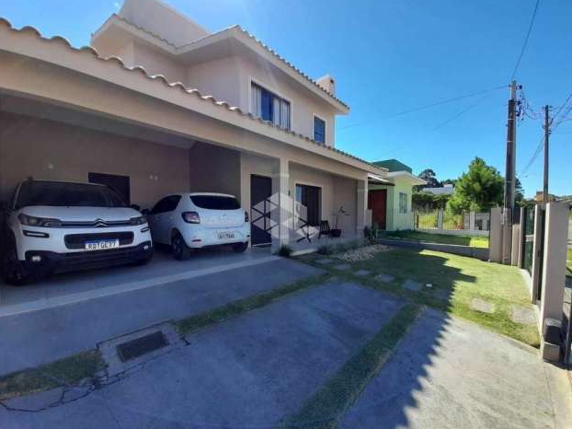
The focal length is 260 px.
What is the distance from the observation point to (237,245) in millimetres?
6630

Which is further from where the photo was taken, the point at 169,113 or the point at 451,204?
the point at 451,204

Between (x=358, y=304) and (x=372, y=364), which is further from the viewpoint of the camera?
(x=358, y=304)

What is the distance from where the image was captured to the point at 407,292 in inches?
193

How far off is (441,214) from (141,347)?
18151 mm

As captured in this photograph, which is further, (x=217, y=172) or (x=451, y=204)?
(x=451, y=204)

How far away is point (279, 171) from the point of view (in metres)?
6.87

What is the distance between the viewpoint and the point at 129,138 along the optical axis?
7.22 metres

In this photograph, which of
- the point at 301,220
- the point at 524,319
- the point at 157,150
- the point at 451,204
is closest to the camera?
the point at 524,319

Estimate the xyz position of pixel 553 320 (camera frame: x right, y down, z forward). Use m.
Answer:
(3.23, 1.28, 3.10)

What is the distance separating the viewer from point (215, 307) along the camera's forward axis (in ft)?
11.7

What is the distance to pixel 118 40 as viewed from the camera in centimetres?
756

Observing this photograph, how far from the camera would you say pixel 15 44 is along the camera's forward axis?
8.98 feet

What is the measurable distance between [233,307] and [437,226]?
17278mm

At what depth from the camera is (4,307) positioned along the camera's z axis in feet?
9.86

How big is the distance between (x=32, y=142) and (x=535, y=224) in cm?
1024

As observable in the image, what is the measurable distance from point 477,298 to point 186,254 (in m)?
5.90

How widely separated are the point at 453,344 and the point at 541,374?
0.79 metres

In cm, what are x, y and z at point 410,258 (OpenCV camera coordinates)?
(407, 143, 839)

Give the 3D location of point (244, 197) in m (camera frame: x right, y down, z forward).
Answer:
(-1.19, -0.48, 7.30)

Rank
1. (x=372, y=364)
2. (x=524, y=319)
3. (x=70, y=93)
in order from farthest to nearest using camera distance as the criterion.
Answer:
(x=524, y=319) > (x=70, y=93) > (x=372, y=364)

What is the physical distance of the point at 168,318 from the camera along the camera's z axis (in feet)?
10.4

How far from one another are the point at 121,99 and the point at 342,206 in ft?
32.8
